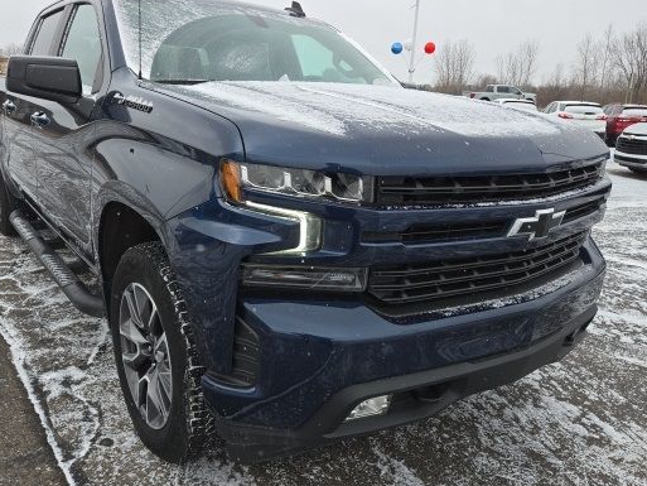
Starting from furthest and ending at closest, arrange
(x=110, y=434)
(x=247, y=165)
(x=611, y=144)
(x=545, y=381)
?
(x=611, y=144), (x=545, y=381), (x=110, y=434), (x=247, y=165)

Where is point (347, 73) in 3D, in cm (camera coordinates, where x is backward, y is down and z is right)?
(-317, -94, 13)

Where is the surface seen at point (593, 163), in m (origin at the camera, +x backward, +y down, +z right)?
(-2.21, -0.30, 1.03)

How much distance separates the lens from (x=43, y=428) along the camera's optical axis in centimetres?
220

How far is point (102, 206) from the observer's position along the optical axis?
222 cm

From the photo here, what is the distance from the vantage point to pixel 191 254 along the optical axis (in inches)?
64.0

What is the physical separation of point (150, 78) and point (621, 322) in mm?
3084

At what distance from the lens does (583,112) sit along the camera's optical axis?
20363mm

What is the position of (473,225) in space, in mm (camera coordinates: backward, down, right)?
(-1720, -53, 447)

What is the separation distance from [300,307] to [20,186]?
10.3ft

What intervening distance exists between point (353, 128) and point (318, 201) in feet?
0.90

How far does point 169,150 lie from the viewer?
1.77 metres

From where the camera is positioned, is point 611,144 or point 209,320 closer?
point 209,320

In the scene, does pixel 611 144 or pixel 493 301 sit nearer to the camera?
pixel 493 301

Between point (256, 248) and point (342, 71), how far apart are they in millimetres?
1952

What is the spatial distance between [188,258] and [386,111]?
33.2 inches

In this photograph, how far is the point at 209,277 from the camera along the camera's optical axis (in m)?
1.57

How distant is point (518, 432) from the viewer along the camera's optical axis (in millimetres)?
2420

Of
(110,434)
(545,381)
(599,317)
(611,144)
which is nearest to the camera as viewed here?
(110,434)

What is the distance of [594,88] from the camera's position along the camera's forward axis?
190 feet

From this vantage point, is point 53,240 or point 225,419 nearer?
point 225,419

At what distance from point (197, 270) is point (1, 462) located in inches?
43.9

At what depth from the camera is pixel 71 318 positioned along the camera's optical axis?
319 cm
